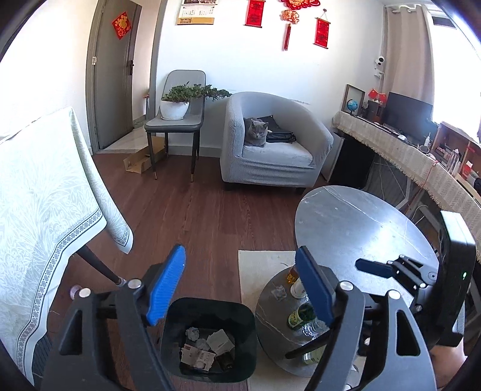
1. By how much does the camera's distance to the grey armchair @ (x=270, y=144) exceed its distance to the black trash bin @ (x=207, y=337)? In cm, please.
Approx. 64.4 centimeters.
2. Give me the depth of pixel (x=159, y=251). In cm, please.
Approx. 82.3 centimeters.
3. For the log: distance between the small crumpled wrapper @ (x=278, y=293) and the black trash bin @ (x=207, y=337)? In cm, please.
Approx. 30.8 centimeters.
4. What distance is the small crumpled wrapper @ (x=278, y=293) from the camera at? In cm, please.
Approx. 59.5 centimeters.
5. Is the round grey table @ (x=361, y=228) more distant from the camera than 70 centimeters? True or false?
False.
